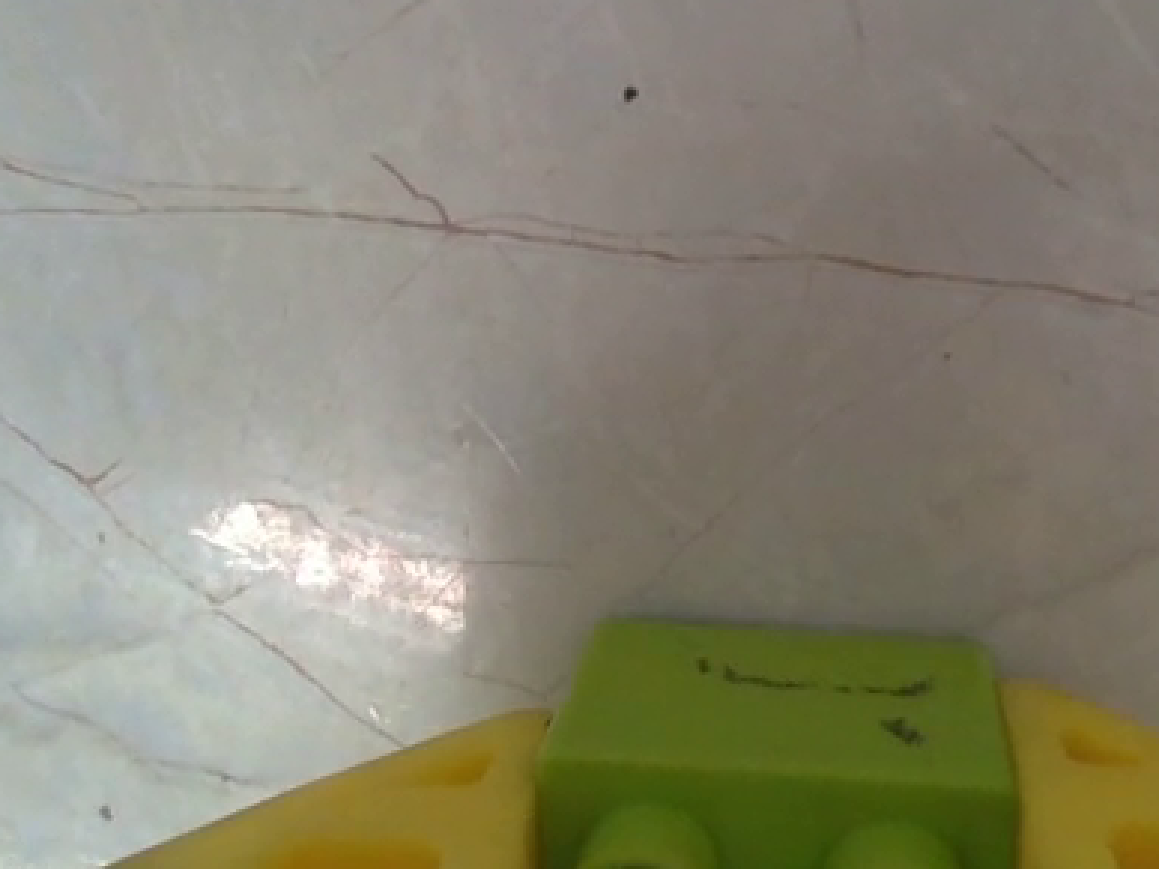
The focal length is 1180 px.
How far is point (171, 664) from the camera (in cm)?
10.2
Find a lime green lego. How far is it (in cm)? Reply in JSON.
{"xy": [778, 810], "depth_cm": 7.6}
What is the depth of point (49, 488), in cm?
9.9
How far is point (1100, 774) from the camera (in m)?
0.076
